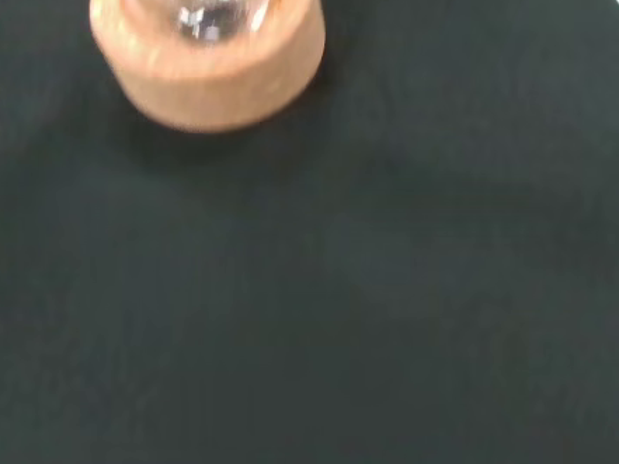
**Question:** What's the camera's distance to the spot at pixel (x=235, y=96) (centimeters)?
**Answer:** 29.8

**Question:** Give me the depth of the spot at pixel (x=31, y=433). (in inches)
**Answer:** 10.5

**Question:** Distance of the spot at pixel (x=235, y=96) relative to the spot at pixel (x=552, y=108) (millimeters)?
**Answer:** 110

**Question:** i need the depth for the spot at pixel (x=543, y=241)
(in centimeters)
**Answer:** 27.3

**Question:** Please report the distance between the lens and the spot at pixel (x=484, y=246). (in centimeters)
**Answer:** 27.5

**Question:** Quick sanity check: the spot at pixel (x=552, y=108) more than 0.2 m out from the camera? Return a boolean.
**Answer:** true

